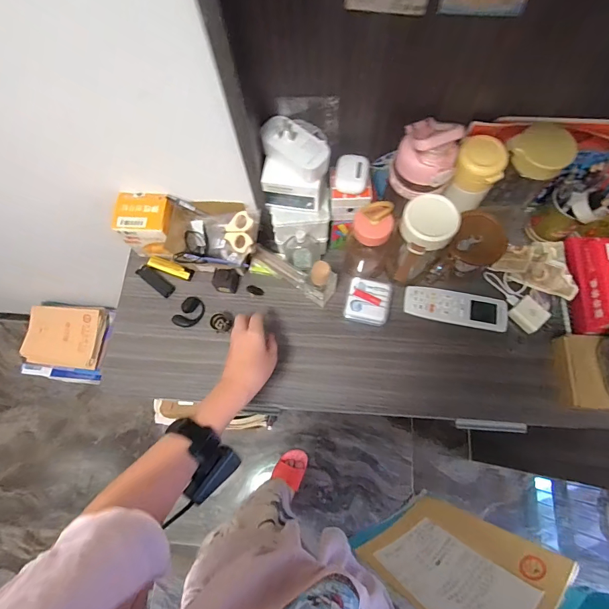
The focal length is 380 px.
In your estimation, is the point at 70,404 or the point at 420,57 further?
the point at 70,404

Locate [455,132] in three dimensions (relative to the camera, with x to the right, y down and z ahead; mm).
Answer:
(176, -200, 436)

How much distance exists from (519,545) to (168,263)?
0.714 metres

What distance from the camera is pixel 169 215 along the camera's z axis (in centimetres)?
58.8

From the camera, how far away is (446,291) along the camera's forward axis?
61.4 centimetres

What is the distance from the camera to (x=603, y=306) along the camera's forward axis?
0.534m

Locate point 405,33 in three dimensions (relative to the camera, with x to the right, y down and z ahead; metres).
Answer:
(0.102, -0.274, 0.380)

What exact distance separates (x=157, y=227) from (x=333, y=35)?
1.138 feet

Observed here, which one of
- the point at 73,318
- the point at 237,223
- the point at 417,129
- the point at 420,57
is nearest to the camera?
the point at 420,57

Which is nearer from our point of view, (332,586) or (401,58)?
(332,586)

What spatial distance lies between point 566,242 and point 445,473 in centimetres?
91.4

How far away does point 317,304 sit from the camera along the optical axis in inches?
24.42

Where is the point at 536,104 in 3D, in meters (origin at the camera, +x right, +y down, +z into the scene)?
(0.278, -0.240, 0.451)

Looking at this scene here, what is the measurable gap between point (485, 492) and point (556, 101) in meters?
1.168

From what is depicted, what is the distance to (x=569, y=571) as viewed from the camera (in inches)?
19.60

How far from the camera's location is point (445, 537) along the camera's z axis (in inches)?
24.42

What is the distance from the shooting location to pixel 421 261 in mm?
559

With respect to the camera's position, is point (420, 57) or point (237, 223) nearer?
point (420, 57)

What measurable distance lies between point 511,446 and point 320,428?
1.876ft

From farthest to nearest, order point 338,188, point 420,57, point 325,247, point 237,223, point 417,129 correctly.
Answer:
point 325,247 > point 237,223 > point 338,188 > point 417,129 > point 420,57

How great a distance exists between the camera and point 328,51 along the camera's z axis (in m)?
0.405

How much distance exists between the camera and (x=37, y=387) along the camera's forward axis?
4.426ft

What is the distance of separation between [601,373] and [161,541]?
1.922ft
